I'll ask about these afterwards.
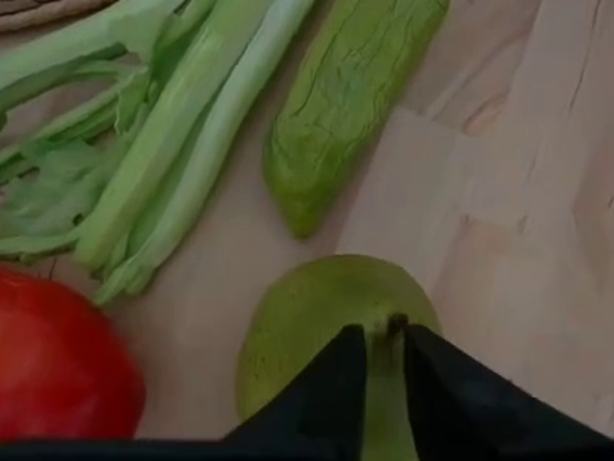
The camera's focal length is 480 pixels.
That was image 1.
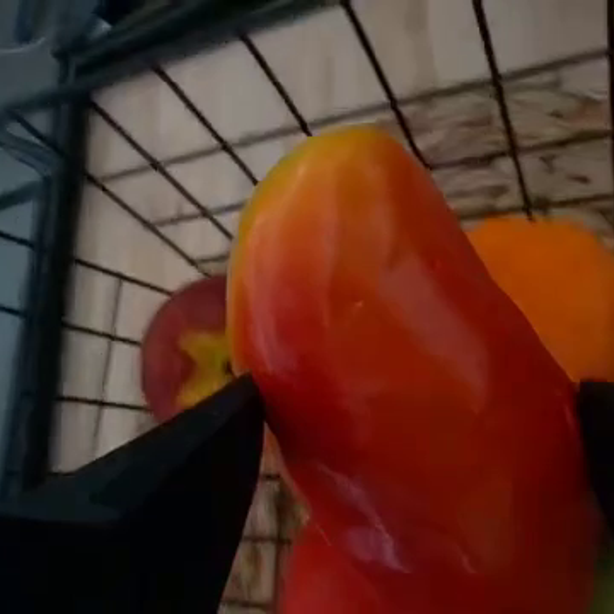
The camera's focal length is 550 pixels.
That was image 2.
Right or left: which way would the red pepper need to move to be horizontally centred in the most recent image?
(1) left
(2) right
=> 1
